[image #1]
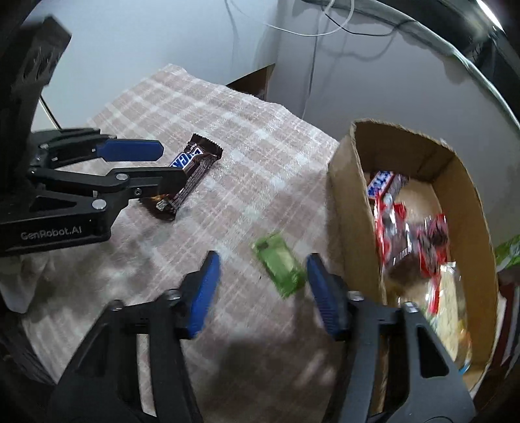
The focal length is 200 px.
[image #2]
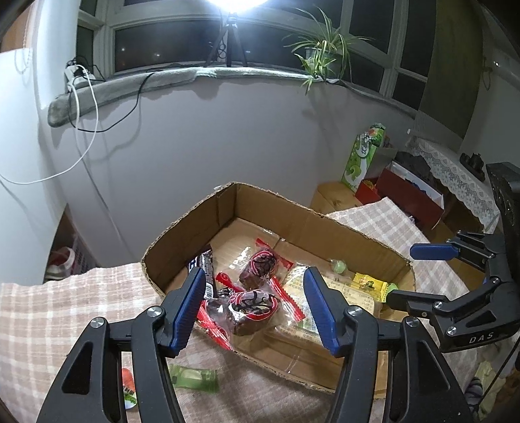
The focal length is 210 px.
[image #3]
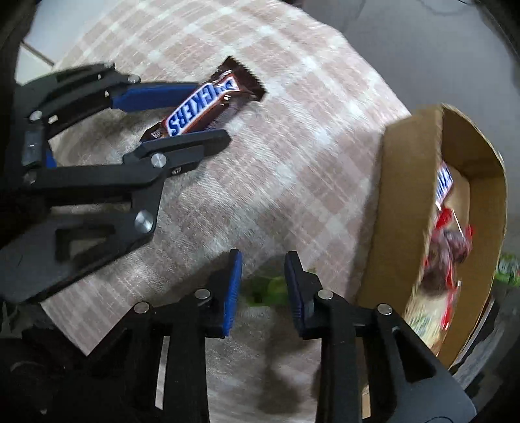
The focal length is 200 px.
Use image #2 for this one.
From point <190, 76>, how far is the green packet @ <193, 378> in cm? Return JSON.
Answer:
{"result_cm": 57.0}
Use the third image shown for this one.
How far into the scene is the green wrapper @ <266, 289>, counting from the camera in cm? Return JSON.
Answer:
{"result_cm": 10.9}
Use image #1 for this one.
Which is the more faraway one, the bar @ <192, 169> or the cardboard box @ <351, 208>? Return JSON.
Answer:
{"result": "bar"}
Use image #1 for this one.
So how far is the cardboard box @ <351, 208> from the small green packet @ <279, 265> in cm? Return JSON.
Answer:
{"result_cm": 6.5}
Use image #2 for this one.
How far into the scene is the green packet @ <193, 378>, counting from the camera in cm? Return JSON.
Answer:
{"result_cm": 13.9}
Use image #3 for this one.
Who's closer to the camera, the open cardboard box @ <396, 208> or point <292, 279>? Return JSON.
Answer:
{"result": "point <292, 279>"}
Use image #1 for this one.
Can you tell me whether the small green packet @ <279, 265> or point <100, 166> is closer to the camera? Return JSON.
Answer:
{"result": "small green packet @ <279, 265>"}
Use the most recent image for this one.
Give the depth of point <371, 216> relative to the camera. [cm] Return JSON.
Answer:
{"result_cm": 12.5}
